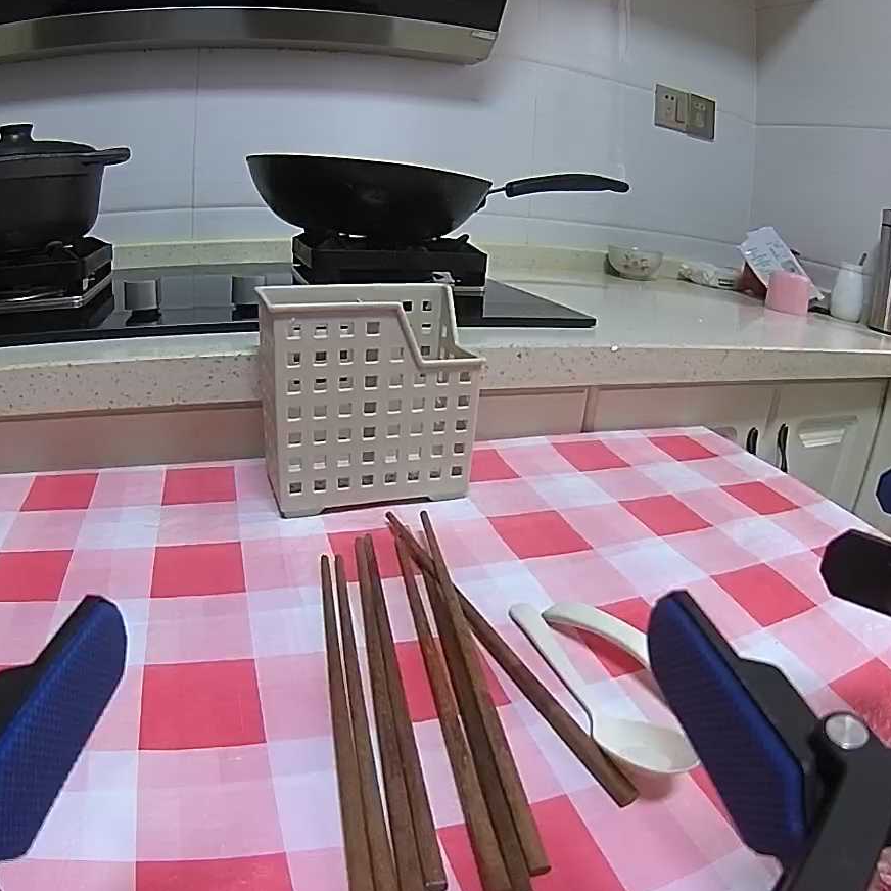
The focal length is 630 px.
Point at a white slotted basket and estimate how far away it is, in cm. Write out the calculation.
Location: (364, 406)
Edges: (263, 403), (478, 390)
Apparent size = √((478 − 263)² + (403 − 390)²) = 215 px
Real size ≈ 14.8 cm
Depth = focal length × real size / apparent size = 630 × 14.8 / 215 = 43.4 cm
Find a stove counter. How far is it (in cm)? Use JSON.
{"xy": [646, 356], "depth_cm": 56.5}
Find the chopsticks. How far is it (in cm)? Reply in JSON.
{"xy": [453, 735], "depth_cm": 24.4}
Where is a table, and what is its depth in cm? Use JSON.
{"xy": [226, 702], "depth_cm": 26.3}
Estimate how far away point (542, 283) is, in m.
0.943
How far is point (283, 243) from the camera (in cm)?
101.3
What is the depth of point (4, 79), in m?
0.785
